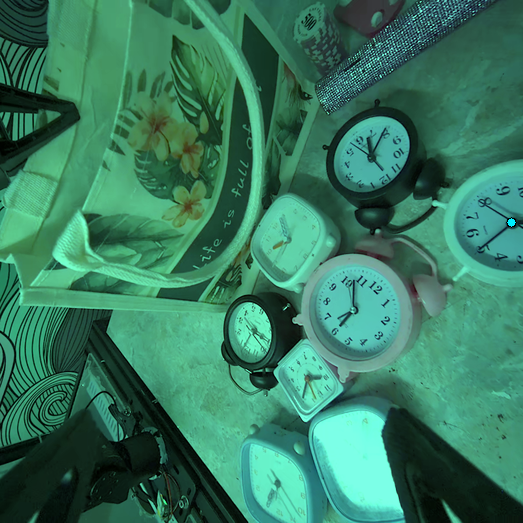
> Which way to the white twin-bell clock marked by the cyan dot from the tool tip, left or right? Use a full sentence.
The side of the gripper that the white twin-bell clock marked by the cyan dot is on is the right.
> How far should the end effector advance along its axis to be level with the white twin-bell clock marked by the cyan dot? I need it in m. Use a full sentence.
Depth-wise, along the approach, the white twin-bell clock marked by the cyan dot lies in front of the fingers by 0.148 metres.
